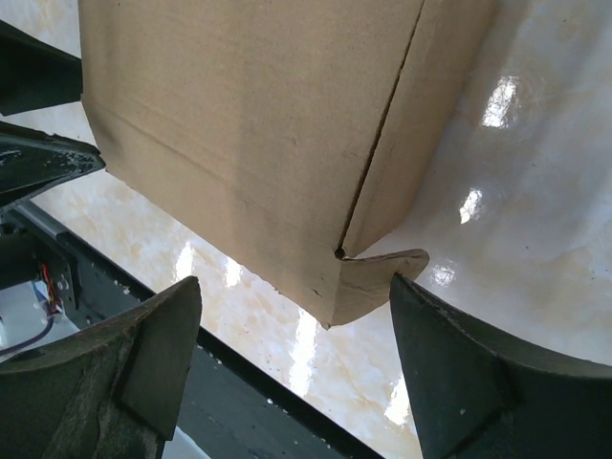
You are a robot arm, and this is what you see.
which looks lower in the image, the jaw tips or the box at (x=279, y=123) the jaw tips
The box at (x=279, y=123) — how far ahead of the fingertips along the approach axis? 3.1cm
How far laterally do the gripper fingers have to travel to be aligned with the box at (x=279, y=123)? 0.5cm left
